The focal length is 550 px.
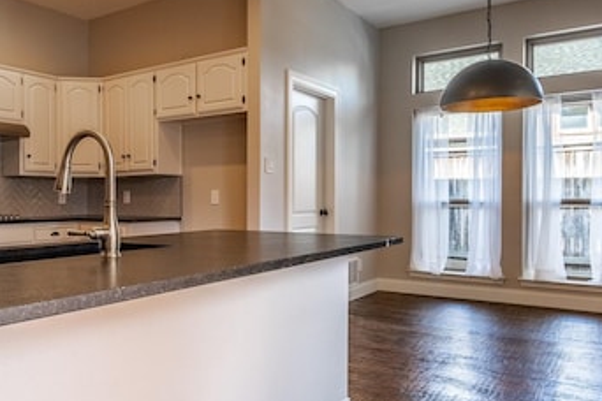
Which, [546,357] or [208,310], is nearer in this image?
[208,310]

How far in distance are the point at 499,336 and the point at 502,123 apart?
91.2 inches

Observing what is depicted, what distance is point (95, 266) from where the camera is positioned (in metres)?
1.31

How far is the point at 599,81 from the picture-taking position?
5426mm

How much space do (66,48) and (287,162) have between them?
2676mm

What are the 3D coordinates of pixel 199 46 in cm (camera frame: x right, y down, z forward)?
(-90, -134, 477)

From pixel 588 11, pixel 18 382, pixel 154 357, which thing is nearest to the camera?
pixel 18 382

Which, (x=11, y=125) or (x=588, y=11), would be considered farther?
(x=588, y=11)

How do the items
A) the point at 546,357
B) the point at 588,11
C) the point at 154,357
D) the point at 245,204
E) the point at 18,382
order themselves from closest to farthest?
the point at 18,382
the point at 154,357
the point at 546,357
the point at 245,204
the point at 588,11

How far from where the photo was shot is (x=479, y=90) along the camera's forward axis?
3.88 metres

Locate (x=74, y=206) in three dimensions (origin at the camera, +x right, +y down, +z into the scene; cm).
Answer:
(-232, 6, 532)

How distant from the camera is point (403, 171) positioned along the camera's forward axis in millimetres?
6296

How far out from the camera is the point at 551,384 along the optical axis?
3296 mm

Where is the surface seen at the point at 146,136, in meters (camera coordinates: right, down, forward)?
(-1.37, -0.57, 4.72)

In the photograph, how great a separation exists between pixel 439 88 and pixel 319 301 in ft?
14.4

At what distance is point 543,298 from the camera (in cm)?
563

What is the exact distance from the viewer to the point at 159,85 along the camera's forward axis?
15.2 feet

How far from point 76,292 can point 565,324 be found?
15.6 feet

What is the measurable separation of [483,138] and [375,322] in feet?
7.50

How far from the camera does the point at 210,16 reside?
473 centimetres

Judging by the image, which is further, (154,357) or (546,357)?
(546,357)

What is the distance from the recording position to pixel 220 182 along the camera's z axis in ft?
15.5

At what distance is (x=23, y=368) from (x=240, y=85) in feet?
11.1
